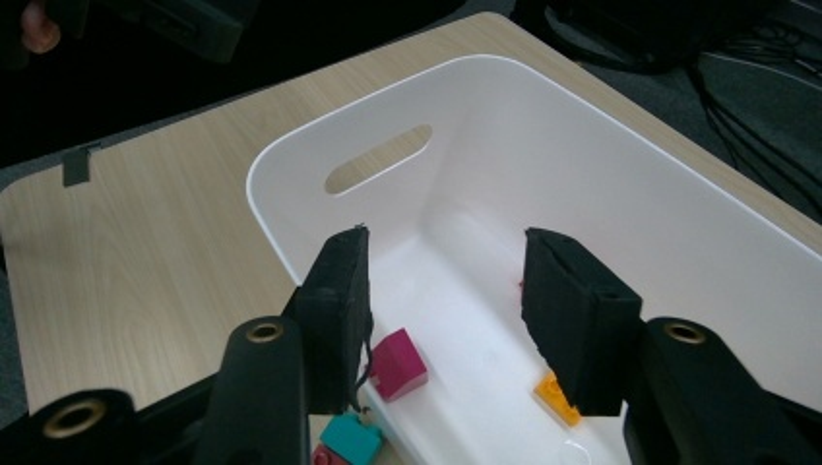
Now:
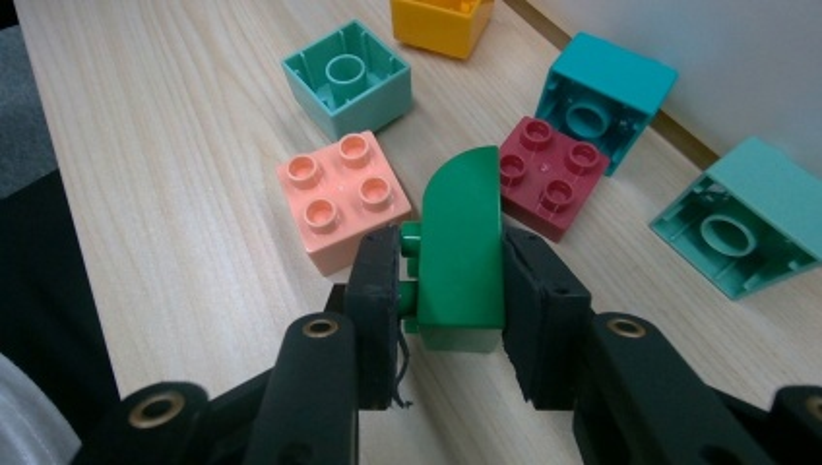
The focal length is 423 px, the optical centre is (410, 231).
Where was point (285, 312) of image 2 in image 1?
out of view
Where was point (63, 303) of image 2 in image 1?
out of view
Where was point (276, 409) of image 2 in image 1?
on the gripper
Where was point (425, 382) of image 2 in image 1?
out of view
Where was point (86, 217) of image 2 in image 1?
out of view
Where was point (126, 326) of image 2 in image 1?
out of view
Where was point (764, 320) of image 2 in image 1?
out of view
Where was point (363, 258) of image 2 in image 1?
on the gripper
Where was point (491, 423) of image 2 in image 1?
out of view
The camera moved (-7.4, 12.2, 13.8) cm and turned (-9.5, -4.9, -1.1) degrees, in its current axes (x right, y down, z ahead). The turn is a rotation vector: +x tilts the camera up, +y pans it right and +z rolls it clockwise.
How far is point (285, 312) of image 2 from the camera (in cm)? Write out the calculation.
Match in image 1: out of view, so can't triangulate
Depth ≈ 12.6 cm
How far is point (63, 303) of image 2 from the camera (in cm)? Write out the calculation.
Match in image 1: out of view, so can't triangulate
Depth ≈ 20.4 cm
